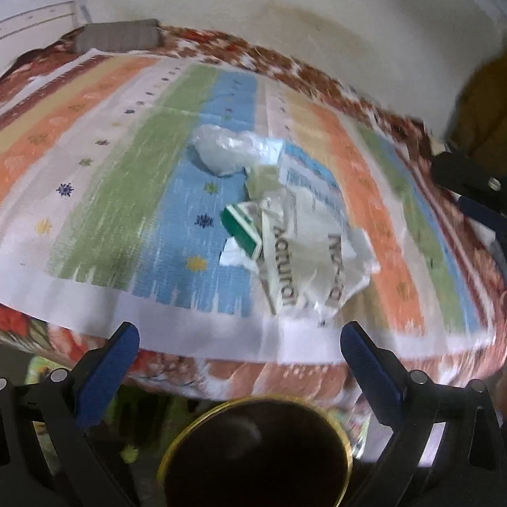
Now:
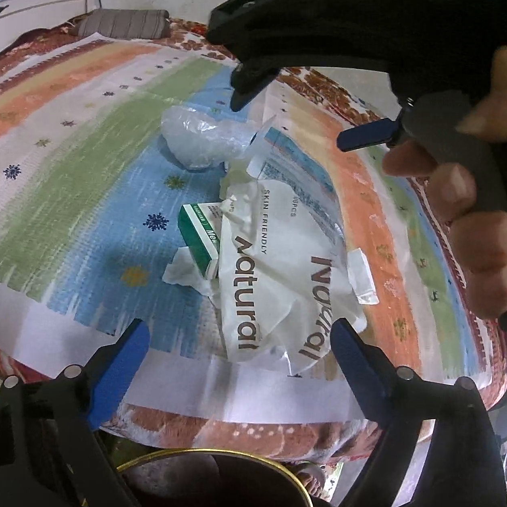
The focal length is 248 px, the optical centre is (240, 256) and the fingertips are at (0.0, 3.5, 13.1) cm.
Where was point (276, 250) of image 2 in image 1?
[303, 233]
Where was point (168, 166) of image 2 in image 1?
[202, 174]
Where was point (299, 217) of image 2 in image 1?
[317, 210]
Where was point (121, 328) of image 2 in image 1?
[194, 302]
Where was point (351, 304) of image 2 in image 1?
[357, 265]
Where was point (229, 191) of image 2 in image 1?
[265, 194]
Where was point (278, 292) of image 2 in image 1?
[306, 262]
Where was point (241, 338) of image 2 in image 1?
[284, 298]
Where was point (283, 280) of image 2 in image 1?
[309, 253]
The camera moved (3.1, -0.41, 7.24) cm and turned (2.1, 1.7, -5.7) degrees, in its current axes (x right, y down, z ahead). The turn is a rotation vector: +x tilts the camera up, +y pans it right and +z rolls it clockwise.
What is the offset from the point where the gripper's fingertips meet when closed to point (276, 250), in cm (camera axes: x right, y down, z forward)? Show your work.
In image 1: (303, 233)
Lens distortion: too large to triangulate
Depth by eye ≈ 14.4 cm
Right of the camera = (x − centre x) × depth / focal length = (276 − 240) × 14.4 / 248 = 2.1 cm
Down from the camera = (y − centre y) × depth / focal length = (250 − 256) × 14.4 / 248 = -0.3 cm
From the fingertips = (right, down, depth) − fingertips = (2.1, -0.3, 14.4) − (0.0, 3.5, 13.1) = (2.1, -3.8, 1.3) cm
Between the fingers? no
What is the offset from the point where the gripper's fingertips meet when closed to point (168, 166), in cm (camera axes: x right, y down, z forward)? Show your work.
In image 1: (202, 174)
Lens distortion: too large to triangulate
Depth by eye ≈ 26.8 cm
Right of the camera ≈ -8.4 cm
Down from the camera ≈ -10.6 cm
From the fingertips = (right, down, depth) − fingertips = (-8.4, -10.6, 26.8) − (0.0, 3.5, 13.1) = (-8.4, -14.1, 13.7) cm
Between the fingers? no
